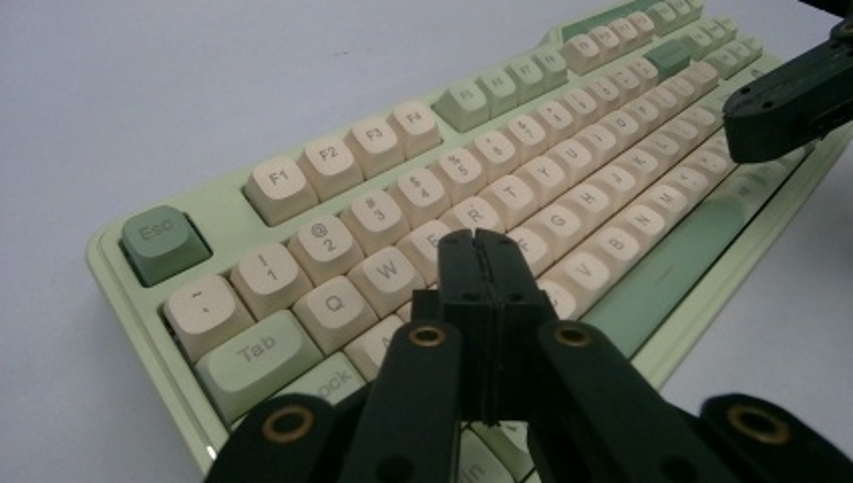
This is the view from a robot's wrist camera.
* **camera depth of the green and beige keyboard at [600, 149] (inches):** 7.2
